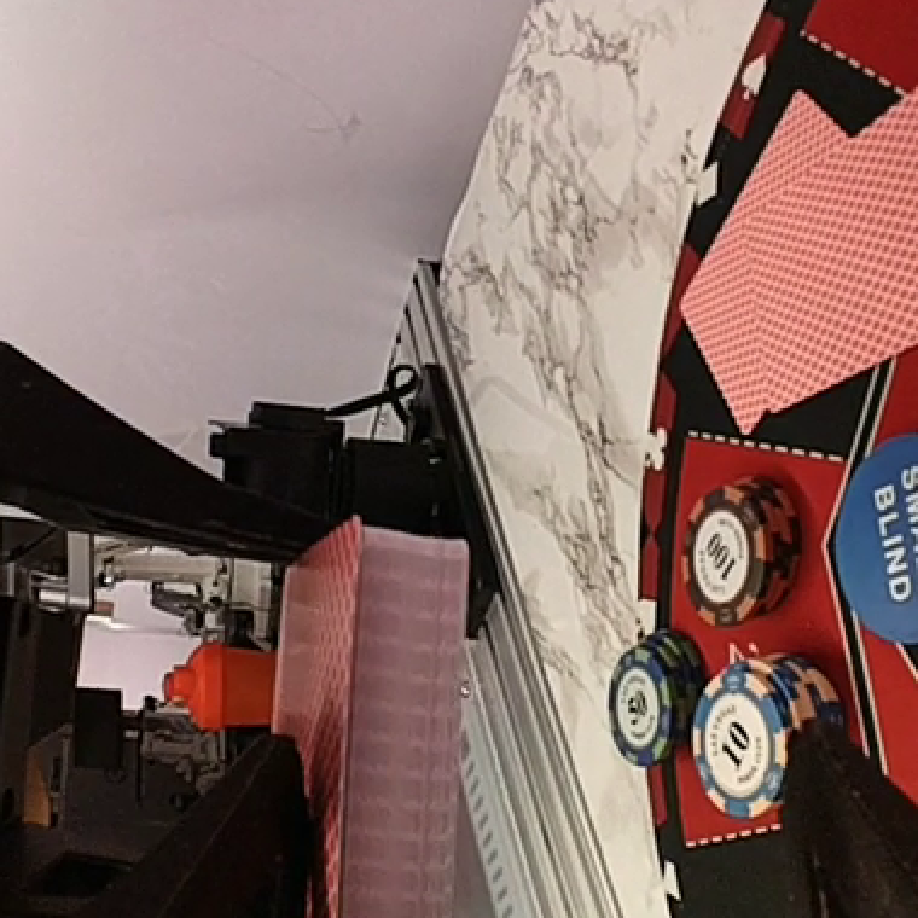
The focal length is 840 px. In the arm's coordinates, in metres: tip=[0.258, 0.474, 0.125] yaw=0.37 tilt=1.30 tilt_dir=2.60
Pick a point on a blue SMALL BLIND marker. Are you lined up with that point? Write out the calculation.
Blue SMALL BLIND marker: at (916, 515)
Going straight down, the gripper lands at: (549, 776)
Gap right in the picture ≈ -0.028 m (measured in the arm's xy plane; from this camera angle, the point appears right of the landing spot)
Gap up in the picture ≈ 0.045 m
Picture right, in the arm's axes = (cos(yaw), sin(yaw)) = (cos(0.37), sin(0.37)) = (0.932, 0.362)
Picture up, in the arm's axes = (-sin(yaw), cos(yaw)) = (-0.362, 0.932)
Move = gap right × picture right + gap up × picture up = -0.028 × (0.932, 0.362) + 0.045 × (-0.362, 0.932) = (-0.042, 0.032) m
Goal = tip + move = (0.258, 0.474) + (-0.042, 0.032) = (0.216, 0.506) m
Distance to move = √((-0.042)² + 0.032²) = 0.053 m
Lined up (within 0.02 m)? 0.053 ≥ 0.02, so no
